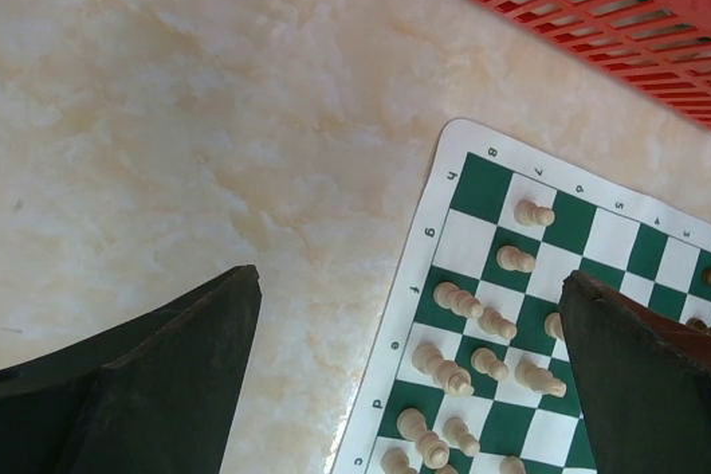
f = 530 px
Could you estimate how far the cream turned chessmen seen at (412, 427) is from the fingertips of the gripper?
approx. 20.0 centimetres
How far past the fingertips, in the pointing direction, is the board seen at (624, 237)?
approx. 15.4 centimetres
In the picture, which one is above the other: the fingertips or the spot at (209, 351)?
the fingertips
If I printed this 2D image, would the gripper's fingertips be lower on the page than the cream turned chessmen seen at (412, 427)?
no
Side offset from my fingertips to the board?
right: 15.9 centimetres
